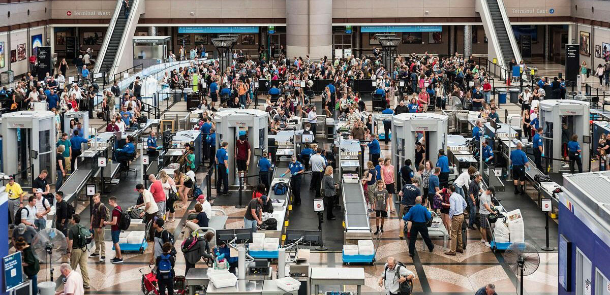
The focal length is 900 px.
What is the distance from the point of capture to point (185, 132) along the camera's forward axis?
83.8ft

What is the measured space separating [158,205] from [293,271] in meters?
5.44

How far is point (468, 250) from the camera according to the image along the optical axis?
1733cm

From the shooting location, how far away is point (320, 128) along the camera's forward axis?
29984 millimetres

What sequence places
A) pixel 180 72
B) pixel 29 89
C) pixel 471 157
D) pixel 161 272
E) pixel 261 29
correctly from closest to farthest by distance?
pixel 161 272 < pixel 471 157 < pixel 29 89 < pixel 180 72 < pixel 261 29

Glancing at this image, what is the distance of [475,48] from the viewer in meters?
62.1

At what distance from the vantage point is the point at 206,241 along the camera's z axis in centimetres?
1488

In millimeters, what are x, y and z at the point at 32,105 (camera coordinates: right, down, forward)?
(-9190, -1424, 30328)

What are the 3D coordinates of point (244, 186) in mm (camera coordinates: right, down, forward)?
(-1523, 977, 22719)

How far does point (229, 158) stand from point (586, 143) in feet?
30.3

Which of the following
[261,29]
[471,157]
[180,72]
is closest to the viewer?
[471,157]

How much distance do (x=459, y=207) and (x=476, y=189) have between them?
1384mm

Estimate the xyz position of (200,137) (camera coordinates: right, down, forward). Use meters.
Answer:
(-2.93, -0.27, 25.16)

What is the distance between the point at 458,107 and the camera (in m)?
32.5

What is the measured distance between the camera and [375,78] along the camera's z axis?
4050cm

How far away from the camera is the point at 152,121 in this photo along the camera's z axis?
28.2 m

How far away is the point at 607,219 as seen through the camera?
1126 centimetres

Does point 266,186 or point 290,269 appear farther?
point 266,186

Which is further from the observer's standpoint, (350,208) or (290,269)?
(350,208)

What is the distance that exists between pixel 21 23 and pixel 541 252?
125 feet

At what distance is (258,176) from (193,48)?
129 ft

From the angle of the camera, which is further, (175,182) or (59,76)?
(59,76)

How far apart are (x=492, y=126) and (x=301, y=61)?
63.5ft
